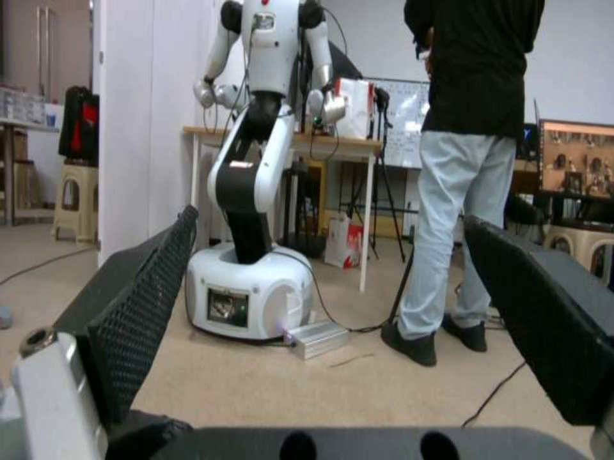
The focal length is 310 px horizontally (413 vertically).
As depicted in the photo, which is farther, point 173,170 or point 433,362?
point 173,170

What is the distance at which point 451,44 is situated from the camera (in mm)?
1165

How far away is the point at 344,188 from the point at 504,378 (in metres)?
2.729

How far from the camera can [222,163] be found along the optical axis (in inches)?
46.59

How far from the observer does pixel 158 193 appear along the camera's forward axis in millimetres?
1948

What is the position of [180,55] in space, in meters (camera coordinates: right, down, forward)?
(-0.832, -0.852, 2.035)

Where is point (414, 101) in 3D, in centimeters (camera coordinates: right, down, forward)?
(133.5, -122.4, 396.4)

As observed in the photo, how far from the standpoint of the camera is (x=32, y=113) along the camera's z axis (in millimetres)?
3205

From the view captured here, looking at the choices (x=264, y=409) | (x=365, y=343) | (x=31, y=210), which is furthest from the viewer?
(x=31, y=210)

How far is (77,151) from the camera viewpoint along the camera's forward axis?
10.810 feet

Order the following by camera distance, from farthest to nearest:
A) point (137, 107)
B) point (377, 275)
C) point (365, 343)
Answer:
point (377, 275), point (137, 107), point (365, 343)

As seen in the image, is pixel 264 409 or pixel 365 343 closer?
pixel 264 409

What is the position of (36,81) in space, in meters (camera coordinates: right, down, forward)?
(-3.678, -1.508, 4.215)

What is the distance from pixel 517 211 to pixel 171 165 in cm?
275.6

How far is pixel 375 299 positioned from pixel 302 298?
69.5 centimetres

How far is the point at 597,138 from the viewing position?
1.718 m

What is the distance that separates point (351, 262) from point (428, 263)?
1221 mm

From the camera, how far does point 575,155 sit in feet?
5.624

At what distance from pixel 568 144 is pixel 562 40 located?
2961 millimetres

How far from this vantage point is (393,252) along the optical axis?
10.179 feet

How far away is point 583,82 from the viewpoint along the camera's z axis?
3.758m

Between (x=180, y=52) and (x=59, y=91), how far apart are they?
3.459m
